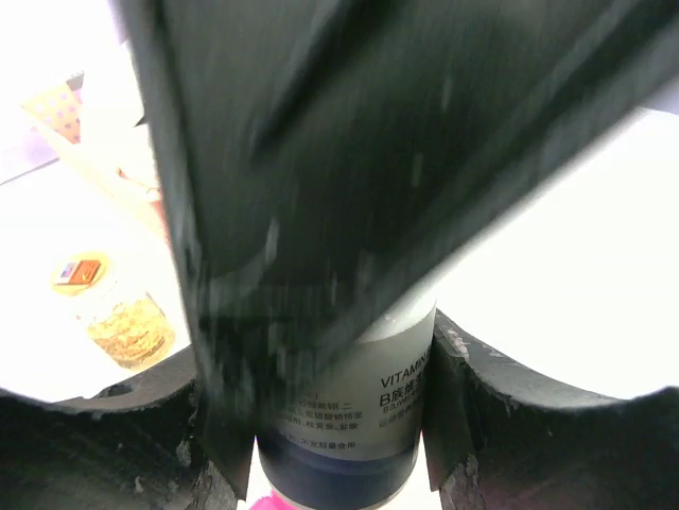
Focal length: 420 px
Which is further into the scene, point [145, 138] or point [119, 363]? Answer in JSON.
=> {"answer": "point [145, 138]"}
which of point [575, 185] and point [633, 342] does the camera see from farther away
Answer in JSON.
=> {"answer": "point [575, 185]"}
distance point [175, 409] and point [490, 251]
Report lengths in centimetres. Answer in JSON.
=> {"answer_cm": 33.5}
